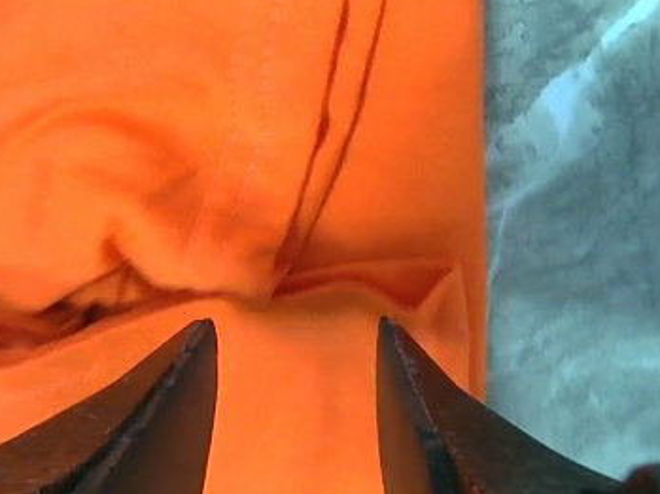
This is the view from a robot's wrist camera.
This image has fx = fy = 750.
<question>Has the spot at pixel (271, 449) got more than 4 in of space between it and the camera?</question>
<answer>yes</answer>
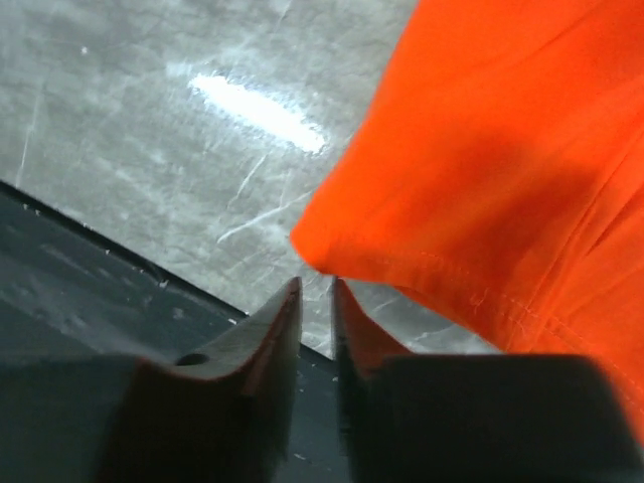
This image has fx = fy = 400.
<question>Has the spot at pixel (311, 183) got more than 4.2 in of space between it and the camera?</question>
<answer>yes</answer>
